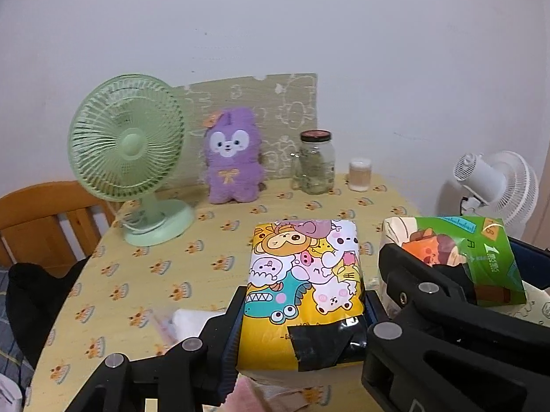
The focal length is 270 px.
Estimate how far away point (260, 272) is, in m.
0.11
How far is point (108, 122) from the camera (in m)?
0.31
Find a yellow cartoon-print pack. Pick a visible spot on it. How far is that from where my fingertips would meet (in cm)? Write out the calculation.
Where the fingertips would meet: pixel (304, 294), depth: about 13.1 cm
Yellow cartoon-print pack: pixel (305, 290), depth: about 10.4 cm
Ahead = object depth - fingertip depth = 10.4 - 13.1 = -2.7 cm
Right of the fingertips: about 0.0 cm
Down from the fingertips: about -0.8 cm
Straight-line distance = sqrt(ahead^2 + right^2 + down^2) = sqrt((-2.7)^2 + 0.0^2 + (-0.8)^2) = 2.8 cm
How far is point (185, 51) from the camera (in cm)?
50.5
